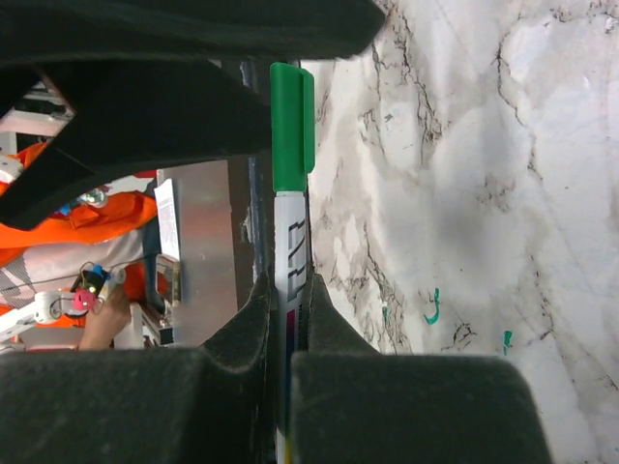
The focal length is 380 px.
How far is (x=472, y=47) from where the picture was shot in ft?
0.492

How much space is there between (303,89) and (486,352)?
0.406 ft

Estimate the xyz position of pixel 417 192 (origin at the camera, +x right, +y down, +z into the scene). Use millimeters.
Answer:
(50, -20, 180)

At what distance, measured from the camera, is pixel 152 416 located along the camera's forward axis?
0.103 ft

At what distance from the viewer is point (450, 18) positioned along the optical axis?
158mm

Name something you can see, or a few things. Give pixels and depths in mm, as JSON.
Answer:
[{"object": "white marker", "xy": [290, 246], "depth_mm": 120}]

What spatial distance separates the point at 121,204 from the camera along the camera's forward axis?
107.2 centimetres

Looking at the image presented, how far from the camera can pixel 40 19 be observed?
0.216 ft

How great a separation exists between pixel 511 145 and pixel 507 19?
0.150ft

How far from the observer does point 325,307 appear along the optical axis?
105mm

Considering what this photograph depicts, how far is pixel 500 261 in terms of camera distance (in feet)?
0.478

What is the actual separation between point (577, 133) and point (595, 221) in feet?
0.094

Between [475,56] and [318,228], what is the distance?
0.468 ft

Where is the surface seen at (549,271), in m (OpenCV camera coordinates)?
(0.082, 0.013, 0.130)

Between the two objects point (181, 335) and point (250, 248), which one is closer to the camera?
point (250, 248)

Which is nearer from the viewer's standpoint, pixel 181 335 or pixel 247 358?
pixel 247 358

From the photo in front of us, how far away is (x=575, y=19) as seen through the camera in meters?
0.118

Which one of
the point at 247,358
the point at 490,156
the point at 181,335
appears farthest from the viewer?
the point at 181,335
